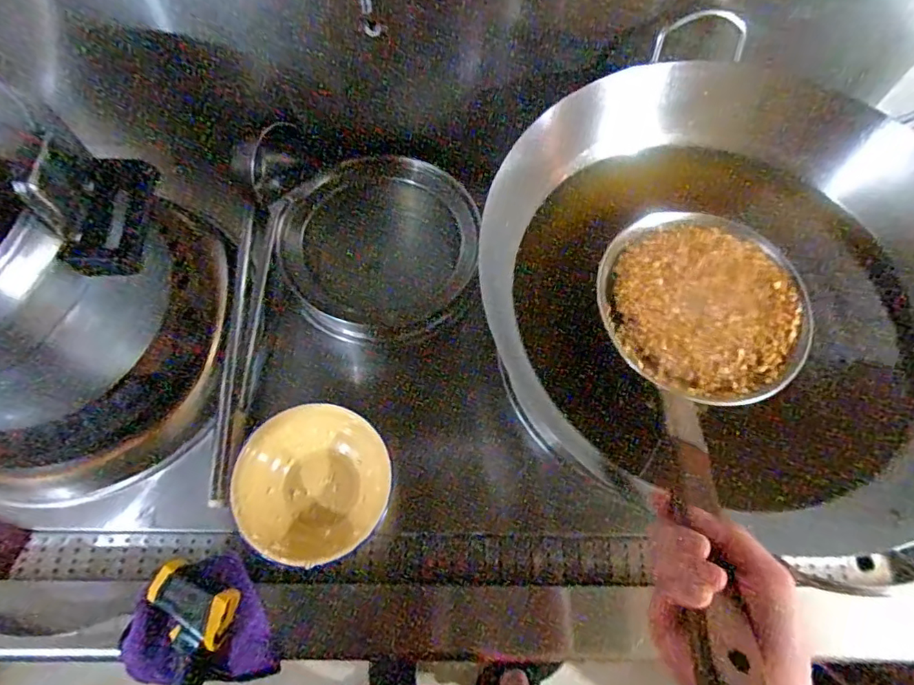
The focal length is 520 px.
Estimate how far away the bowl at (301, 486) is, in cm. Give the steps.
Endpoints: (308, 403), (308, 569)
Real size ~ 21.0 cm
Size in pixels = 569 - 403 = 166 px
Depth = focal length * real size / size in pixels = 520 * 21.0 / 166 = 65.8 cm
